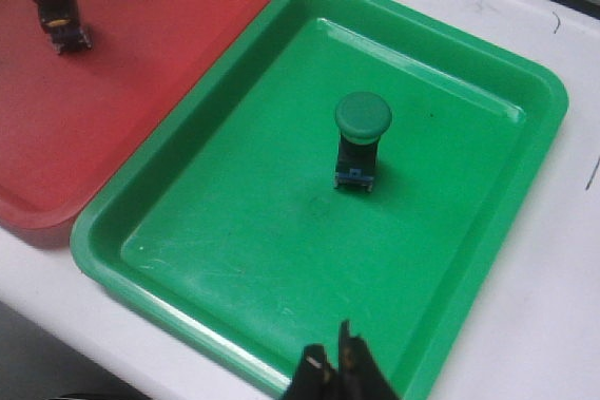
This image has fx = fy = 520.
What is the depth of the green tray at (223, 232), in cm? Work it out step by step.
Actual span ≈ 25.7 cm
Opposite edges: (171, 115), (487, 269)
Span in pixels = sqrt((487 - 171)^2 + (269 - 115)^2) = 352 px
Depth = focal length * actual span / span in pixels = 520 * 25.7 / 352 = 38.0 cm
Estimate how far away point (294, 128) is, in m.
0.427
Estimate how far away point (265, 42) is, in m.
0.442
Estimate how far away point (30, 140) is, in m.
0.408
